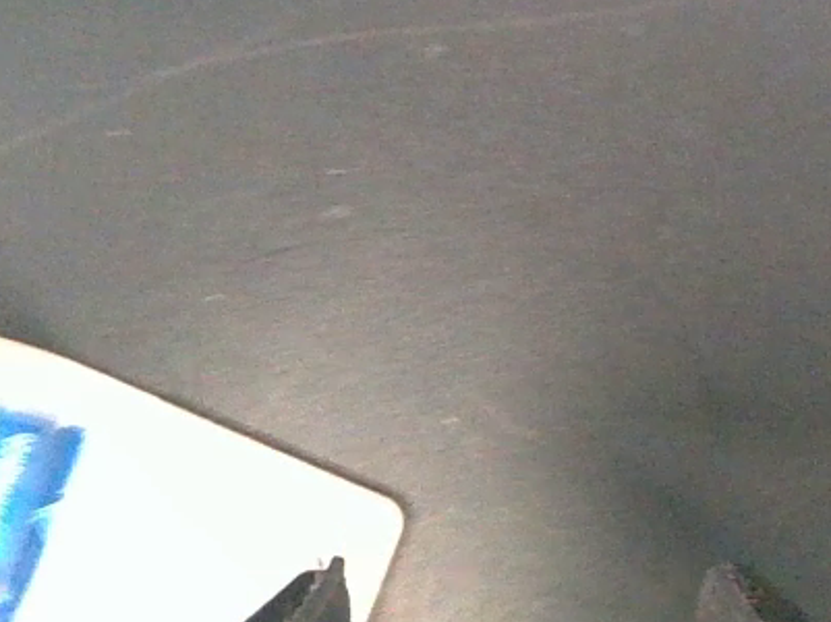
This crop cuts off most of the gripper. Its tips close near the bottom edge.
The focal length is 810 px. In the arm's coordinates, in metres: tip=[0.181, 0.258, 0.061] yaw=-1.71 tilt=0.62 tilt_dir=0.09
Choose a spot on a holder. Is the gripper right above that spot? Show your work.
Holder: at (100, 554)
Going straight down, the gripper lands at: (575, 550)
Offset right in the picture ≈ -0.097 m
Offset up in the picture ≈ -0.002 m
Picture right, in the arm's axes = (cos(yaw), sin(yaw)) = (cos(-1.71), sin(-1.71)) = (-0.139, -0.990)
Picture up, in the arm's axes = (-sin(yaw), cos(yaw)) = (0.990, -0.139)
Move = offset right · picture right + offset up · picture up = -0.097 · (-0.139, -0.990) + (-0.002) · (0.990, -0.139) = (0.012, 0.096) m
Goal = tip + move = (0.181, 0.258) + (0.012, 0.096) = (0.193, 0.354) m
Length of the move = √(0.012² + 0.096²) = 0.097 m
Lined up (within 0.02 m)? 0.097 ≥ 0.02, so no
